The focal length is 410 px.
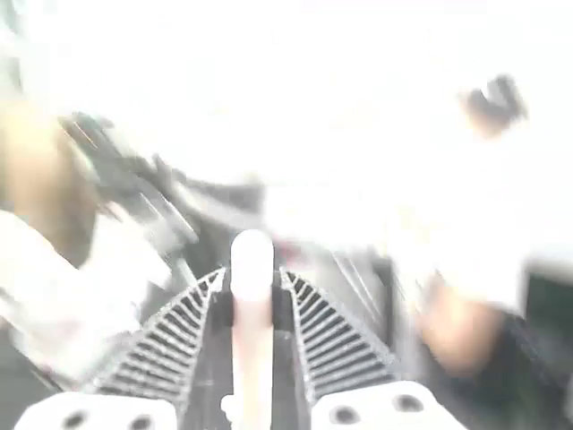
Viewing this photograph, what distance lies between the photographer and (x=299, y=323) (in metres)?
0.100

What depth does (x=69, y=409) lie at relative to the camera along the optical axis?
7.1cm

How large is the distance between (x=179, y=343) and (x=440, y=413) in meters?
0.055

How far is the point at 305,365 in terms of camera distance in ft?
0.288

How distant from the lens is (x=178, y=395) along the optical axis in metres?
0.080

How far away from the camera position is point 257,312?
127mm

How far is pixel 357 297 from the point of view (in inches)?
28.19

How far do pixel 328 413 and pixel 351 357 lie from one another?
1.8 centimetres

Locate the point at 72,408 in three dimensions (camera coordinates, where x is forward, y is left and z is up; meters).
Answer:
(0.072, 0.037, -0.035)

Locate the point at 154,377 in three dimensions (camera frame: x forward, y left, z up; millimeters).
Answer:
(83, 26, -34)

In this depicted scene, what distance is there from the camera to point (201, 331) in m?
0.097

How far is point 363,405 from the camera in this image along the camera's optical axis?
7.4cm

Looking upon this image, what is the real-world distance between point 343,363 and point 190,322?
0.124 feet
